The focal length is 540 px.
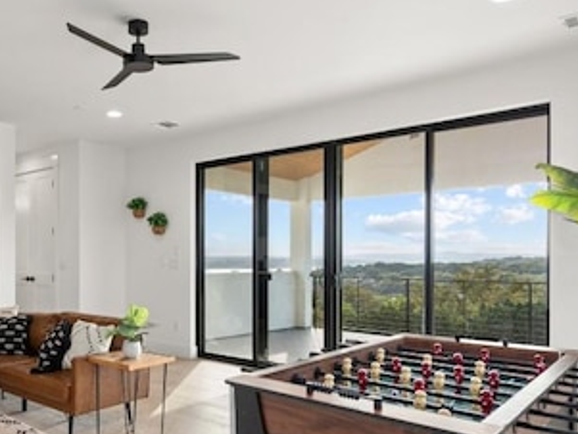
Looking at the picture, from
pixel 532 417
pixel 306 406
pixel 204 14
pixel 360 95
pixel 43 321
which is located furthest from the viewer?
pixel 360 95

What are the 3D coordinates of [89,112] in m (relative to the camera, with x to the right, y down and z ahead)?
(-2.06, -1.07, 5.38)

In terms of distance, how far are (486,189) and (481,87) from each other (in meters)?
0.81

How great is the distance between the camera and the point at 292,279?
5.84 meters

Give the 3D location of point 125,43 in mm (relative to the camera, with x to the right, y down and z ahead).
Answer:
(-1139, -1187, 3698)

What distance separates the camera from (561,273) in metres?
4.30

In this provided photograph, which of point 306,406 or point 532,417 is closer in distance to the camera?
point 306,406

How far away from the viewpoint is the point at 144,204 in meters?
6.80

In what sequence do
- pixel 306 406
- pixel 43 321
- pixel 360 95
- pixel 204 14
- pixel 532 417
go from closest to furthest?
pixel 306 406, pixel 532 417, pixel 204 14, pixel 43 321, pixel 360 95

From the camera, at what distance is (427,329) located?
4.95 m

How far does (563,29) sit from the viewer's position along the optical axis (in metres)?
4.04

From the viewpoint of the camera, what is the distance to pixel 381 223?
17.4 feet

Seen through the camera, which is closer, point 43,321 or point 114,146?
point 43,321

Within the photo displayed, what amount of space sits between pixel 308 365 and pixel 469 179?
3.43 metres

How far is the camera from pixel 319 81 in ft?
15.8

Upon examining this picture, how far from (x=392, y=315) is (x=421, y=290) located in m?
0.37

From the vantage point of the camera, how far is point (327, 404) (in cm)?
142

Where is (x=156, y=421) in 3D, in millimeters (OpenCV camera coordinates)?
(-992, 1532, 3829)

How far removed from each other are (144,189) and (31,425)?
12.7ft

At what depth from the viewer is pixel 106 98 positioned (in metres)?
4.99

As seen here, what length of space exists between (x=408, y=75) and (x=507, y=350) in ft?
9.14

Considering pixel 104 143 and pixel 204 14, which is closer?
pixel 204 14

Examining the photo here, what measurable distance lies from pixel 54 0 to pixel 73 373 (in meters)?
2.25
